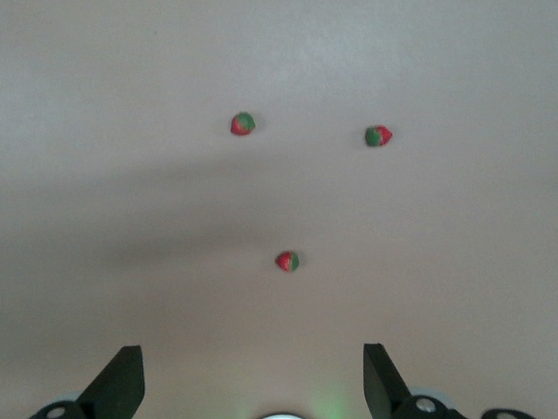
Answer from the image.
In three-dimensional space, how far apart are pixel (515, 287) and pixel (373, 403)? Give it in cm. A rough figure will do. 62 centimeters
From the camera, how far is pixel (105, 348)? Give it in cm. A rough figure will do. 65 centimeters
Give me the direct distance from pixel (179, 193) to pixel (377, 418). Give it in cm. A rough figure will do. 49 centimeters
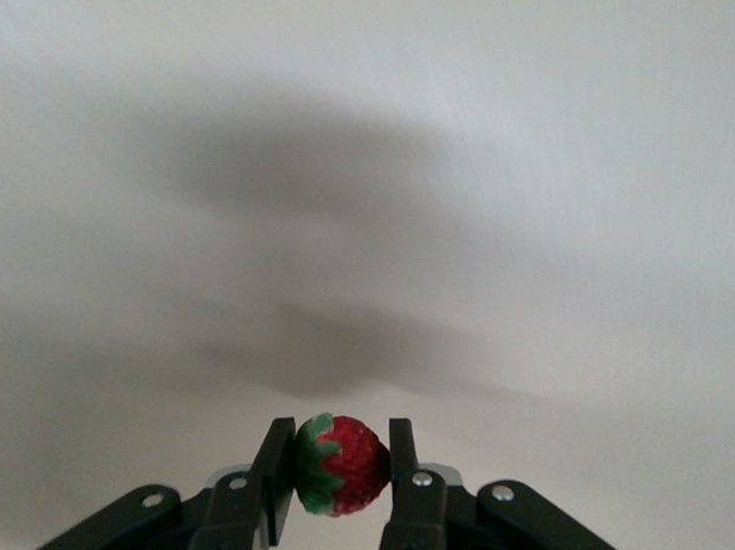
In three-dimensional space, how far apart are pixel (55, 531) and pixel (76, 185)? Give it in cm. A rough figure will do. 18 centimeters
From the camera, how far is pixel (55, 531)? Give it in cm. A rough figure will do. 24 centimeters
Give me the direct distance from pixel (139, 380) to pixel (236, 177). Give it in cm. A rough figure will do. 11 centimeters
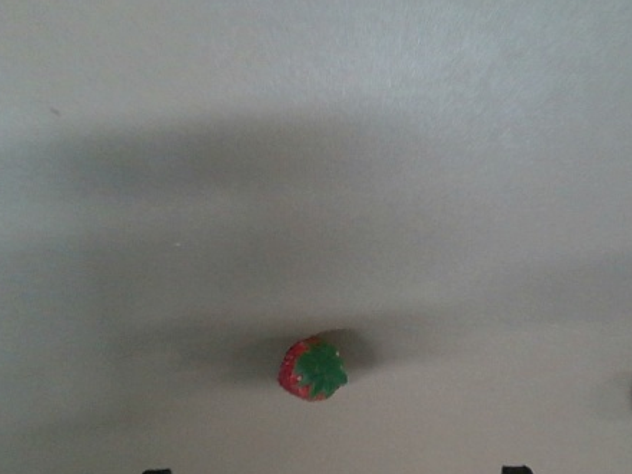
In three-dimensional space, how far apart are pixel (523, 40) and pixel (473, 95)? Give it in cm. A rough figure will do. 3 centimeters
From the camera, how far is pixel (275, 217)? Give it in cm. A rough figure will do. 27 centimeters
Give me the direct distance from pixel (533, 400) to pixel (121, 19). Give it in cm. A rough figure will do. 28 centimeters
